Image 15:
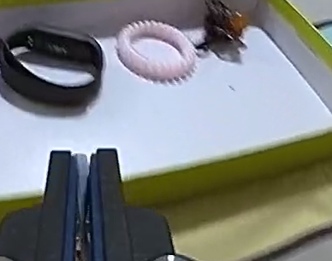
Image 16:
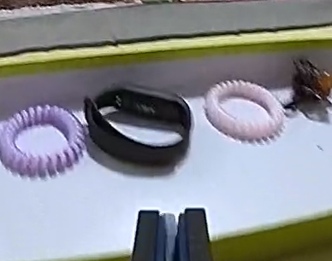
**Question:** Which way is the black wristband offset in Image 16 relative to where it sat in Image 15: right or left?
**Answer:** Right

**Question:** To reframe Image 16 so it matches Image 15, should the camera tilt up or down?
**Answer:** Down

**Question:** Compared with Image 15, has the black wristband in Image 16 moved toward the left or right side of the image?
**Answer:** Right

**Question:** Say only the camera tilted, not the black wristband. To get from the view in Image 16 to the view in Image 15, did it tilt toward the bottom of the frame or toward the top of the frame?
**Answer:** Toward the bottom of the frame

